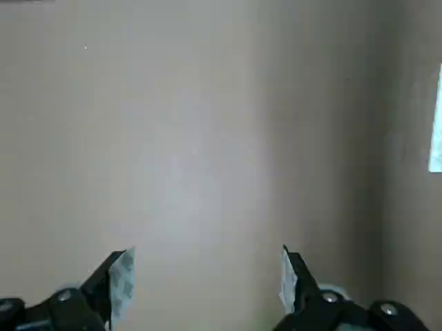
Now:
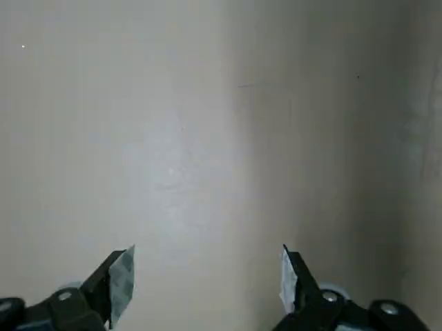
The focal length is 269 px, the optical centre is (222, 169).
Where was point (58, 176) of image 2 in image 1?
[101, 153]
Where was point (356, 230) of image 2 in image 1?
[348, 209]
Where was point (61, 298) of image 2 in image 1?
on the gripper
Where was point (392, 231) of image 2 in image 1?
[378, 211]
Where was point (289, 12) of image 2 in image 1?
[294, 28]
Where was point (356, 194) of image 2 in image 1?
[347, 177]
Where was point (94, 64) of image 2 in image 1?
[140, 63]
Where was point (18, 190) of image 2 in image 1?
[68, 163]
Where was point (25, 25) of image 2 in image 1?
[90, 33]
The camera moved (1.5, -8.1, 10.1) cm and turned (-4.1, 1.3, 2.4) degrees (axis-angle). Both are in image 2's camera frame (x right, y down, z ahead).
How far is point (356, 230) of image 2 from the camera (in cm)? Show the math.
Match in image 1: (348, 209)
Lens distortion: small
Corrected for the turn = (348, 209) rotated by (4.1, -1.3, -2.4) degrees = (341, 184)
Parallax in y = 184 − 230 = -46 px
Pixels from centre = 184 − 169 = 15 px
Depth = (focal length × move down − pixels from centre × move ahead) / parallax = (269 × (-8.1) − 15 × 10.1) / (-46) = (-2178.9 − 151.5) / (-46) = -2330.4 / (-46) = 50.7 cm
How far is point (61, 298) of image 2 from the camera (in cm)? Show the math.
Match in image 1: it moves with the camera, so can't triangulate
Estimated depth ≈ 9.5 cm
